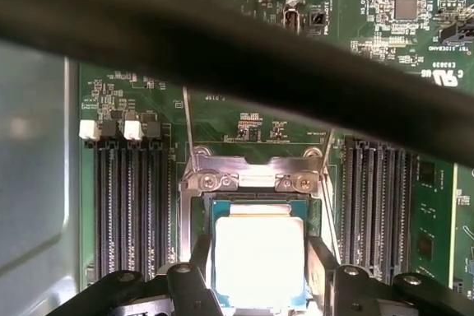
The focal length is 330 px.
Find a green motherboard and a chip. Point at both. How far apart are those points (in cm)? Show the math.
Green motherboard: pixel (384, 13), depth ~ 15.8 cm
Chip: pixel (406, 5), depth ~ 15.7 cm
Difference in the image plane ~ 1.1 cm
Depth difference = 15.8 - 15.7 = 0.1 cm
Total distance = sqrt(difference in the image plane**2 + depth difference**2) = sqrt(1.1**2 + 0.1**2) = 1.1 cm
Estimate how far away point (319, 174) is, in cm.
16.0
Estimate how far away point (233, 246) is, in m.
0.15
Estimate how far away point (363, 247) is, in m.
0.16
